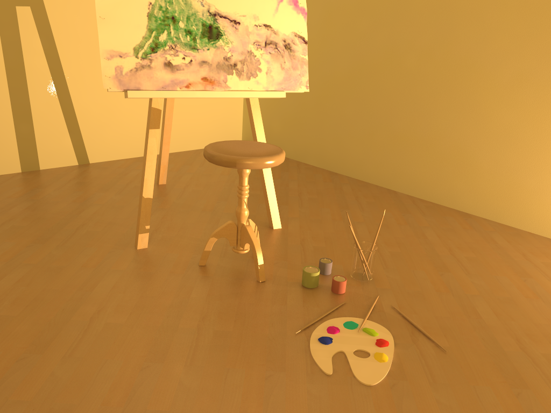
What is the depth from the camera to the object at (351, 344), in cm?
167.0
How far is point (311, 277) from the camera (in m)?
2.022
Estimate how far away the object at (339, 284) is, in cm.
202.4
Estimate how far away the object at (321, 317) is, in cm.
183.1
